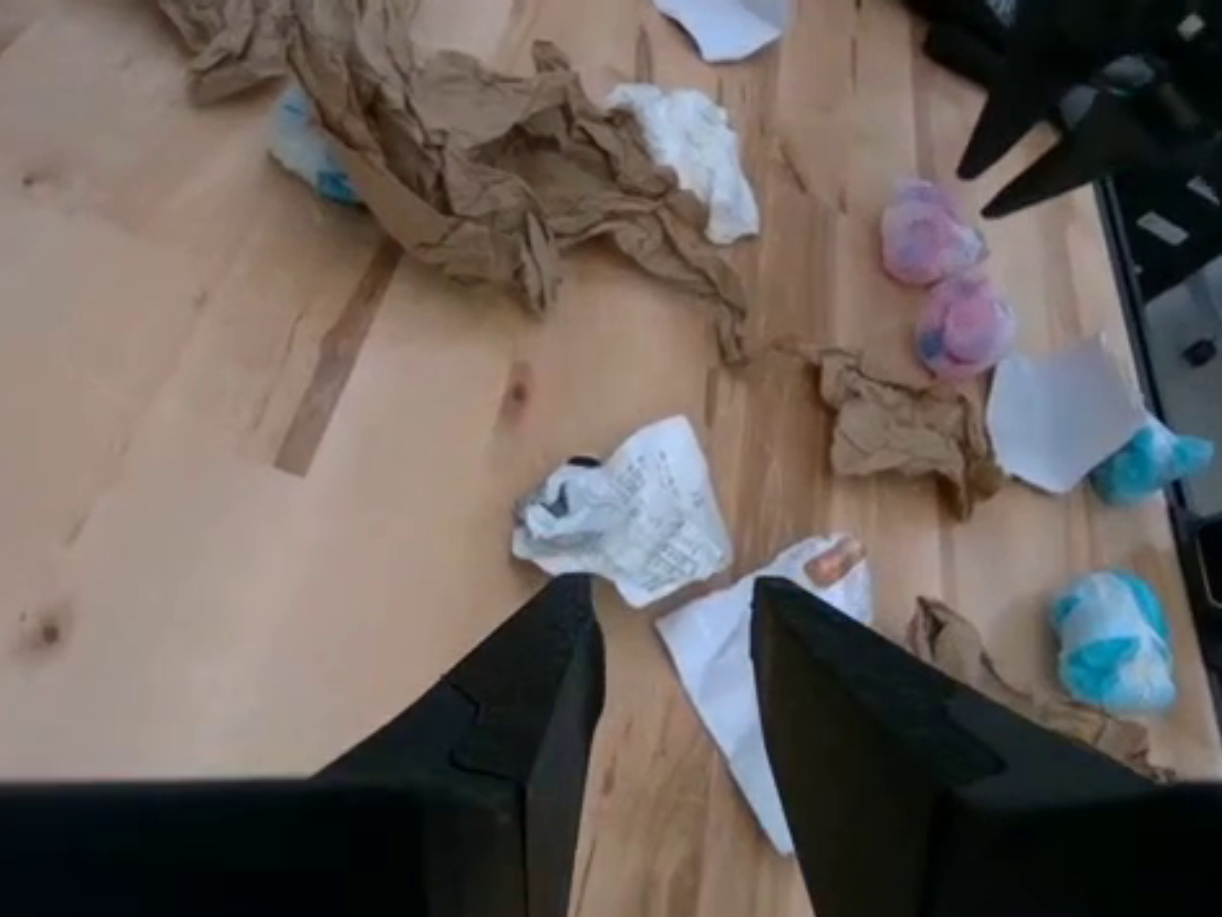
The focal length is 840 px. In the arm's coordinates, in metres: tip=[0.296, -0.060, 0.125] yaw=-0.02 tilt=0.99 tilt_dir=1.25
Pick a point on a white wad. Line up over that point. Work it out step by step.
White wad: pixel (622, 509)
Where the gripper would land: (430, 809)
Offset right in the image ~ 0.043 m
Offset up in the image ~ 0.086 m
Image right, in the arm's axes = (cos(yaw), sin(yaw)) = (cos(-0.02), sin(-0.02)) = (1.000, -0.020)
Image up, in the arm's axes = (-sin(yaw), cos(yaw)) = (0.020, 1.000)
Move = offset right * image right + offset up * image up = 0.043 * (1.000, -0.020) + 0.086 * (0.020, 1.000) = (0.045, 0.085) m
Target = tip + move = (0.296, -0.060) + (0.045, 0.085) = (0.341, 0.025) m
Distance to move = sqrt(0.045**2 + 0.085**2) = 0.096 m
Already lined up (within 0.02 m)? 0.096 >= 0.02, so no
